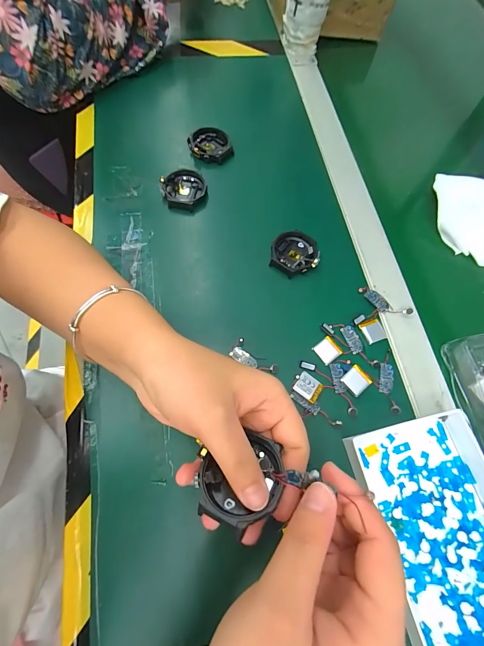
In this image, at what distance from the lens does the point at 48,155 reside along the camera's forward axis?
1.825 ft

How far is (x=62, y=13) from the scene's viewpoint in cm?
34.1

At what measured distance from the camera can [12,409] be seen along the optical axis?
239 mm

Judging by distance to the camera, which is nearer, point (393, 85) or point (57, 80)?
point (57, 80)

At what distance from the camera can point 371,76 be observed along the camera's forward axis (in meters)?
0.914

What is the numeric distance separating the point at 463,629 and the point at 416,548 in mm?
55

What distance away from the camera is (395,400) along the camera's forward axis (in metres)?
0.269

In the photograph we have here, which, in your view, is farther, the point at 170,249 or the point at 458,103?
the point at 458,103

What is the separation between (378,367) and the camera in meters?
0.281

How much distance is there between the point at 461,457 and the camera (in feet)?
0.816

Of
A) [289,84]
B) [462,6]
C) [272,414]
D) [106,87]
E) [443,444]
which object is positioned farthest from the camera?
[462,6]

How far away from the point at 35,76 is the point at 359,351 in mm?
466

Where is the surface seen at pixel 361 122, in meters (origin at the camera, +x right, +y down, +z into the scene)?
(0.419, -0.693, 1.054)

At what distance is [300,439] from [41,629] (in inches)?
12.33

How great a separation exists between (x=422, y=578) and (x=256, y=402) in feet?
0.644

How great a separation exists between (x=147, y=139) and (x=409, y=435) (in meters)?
0.470

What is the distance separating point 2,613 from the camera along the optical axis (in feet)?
0.591

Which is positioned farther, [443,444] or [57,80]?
[57,80]

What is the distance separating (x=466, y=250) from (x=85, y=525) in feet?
1.521

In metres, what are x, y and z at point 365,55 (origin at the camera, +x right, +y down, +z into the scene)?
(0.216, -0.462, 0.530)

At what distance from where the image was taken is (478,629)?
204 millimetres

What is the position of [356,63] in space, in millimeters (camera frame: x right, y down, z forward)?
(206, -462, 545)

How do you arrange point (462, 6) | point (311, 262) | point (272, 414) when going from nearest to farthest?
point (272, 414)
point (311, 262)
point (462, 6)
